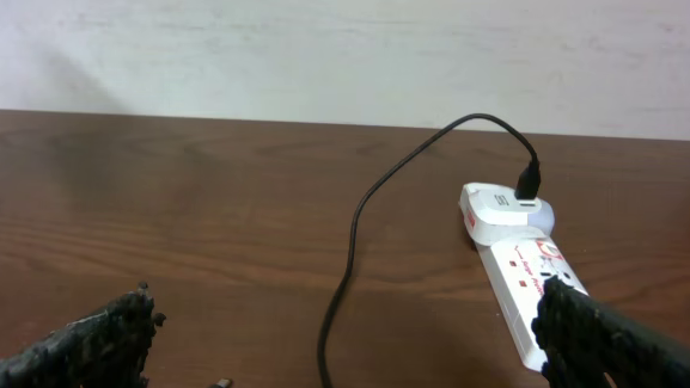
How far away from the viewer does pixel (582, 337) sit?
A. 0.24 m
B. 0.42 m
C. 0.08 m
D. 0.14 m

C

How far away from the viewer does pixel (488, 254) sit?
A. 1.06 m
B. 0.34 m
C. 0.73 m
D. 0.50 m

B

How far away from the viewer does pixel (139, 12) sit?
A. 0.78 m
B. 1.14 m
C. 1.66 m
D. 0.54 m

D

How far away from the viewer does pixel (587, 116) sit?
A. 0.61 m
B. 1.02 m

A

How far away from the viewer does pixel (603, 24) sit?
A. 0.30 m
B. 0.17 m
C. 0.54 m

C

How far away from the viewer does pixel (385, 34) sit?
A. 1.04 m
B. 0.55 m

B

Find the depth of pixel (209, 333).
A. 0.28 m
B. 0.72 m
C. 0.45 m

A

Could you work out the distance between pixel (488, 254) and pixel (587, 116)?
A. 0.41 m
B. 0.19 m

A

